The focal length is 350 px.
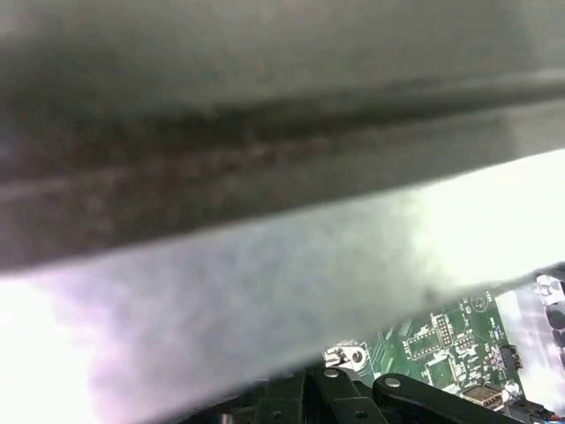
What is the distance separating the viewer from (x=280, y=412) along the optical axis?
0.082 meters

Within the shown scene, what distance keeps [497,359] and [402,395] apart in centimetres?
13.8

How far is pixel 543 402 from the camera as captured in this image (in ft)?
0.712

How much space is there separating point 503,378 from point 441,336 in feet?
0.157

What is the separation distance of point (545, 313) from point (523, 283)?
24 millimetres

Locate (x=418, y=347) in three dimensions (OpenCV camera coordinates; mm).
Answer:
(73, 69, 184)

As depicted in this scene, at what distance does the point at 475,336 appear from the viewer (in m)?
0.195

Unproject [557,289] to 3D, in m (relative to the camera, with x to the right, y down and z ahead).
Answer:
(0.183, 0.048, 0.229)

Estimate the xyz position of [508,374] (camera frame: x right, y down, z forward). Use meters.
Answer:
(0.131, 0.091, 0.198)

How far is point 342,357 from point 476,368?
84 mm

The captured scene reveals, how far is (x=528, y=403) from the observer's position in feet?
0.637

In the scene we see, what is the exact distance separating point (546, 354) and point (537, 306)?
0.031 metres

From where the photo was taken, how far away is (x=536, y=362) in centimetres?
22.2

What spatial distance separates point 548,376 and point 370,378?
0.139 m

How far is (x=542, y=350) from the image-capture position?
0.225 metres

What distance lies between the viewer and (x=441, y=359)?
0.187 m

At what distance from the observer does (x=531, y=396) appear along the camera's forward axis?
0.708ft

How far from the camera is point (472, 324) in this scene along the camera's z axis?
19.6 cm
